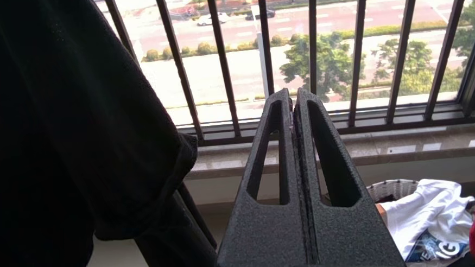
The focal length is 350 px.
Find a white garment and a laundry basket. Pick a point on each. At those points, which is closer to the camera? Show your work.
White garment: pixel (428, 217), depth ≈ 91.2 cm
Laundry basket: pixel (392, 188), depth ≈ 103.0 cm
Depths: 91.2 < 103.0
Closer: white garment
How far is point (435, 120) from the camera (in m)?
1.173
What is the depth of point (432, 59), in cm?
109.0
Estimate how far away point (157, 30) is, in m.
1.019
